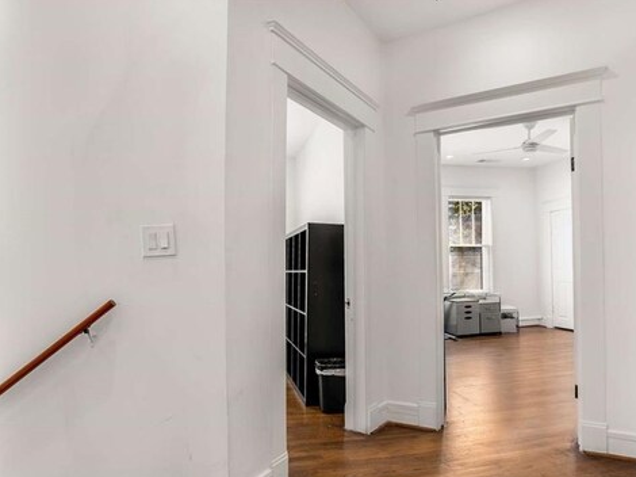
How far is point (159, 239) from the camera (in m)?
1.79
